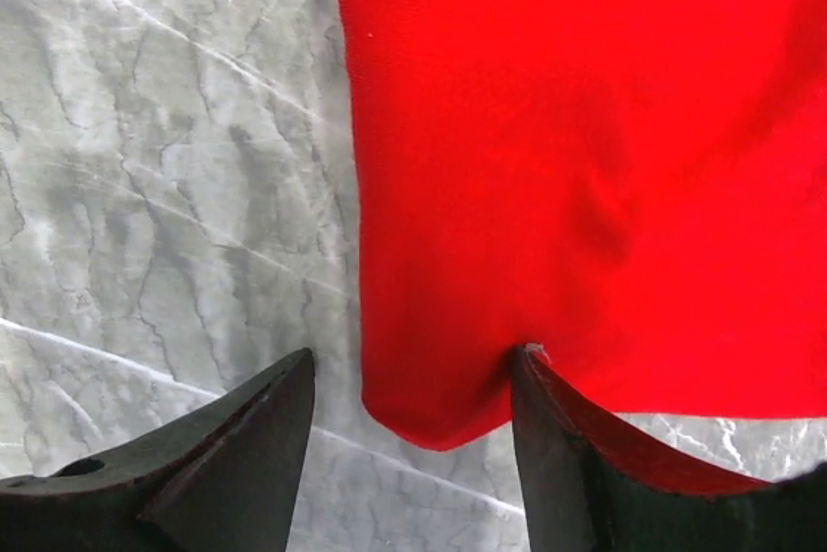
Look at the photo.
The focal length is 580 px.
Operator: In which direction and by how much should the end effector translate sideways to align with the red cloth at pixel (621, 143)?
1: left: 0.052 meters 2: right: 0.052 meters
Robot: 2: right: 0.052 meters
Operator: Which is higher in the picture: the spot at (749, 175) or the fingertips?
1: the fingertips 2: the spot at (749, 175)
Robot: 2: the spot at (749, 175)
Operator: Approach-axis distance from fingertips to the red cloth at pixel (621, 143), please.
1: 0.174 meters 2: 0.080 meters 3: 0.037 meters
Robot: 3: 0.037 meters
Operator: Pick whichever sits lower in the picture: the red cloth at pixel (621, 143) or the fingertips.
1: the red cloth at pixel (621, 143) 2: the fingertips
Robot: 2: the fingertips
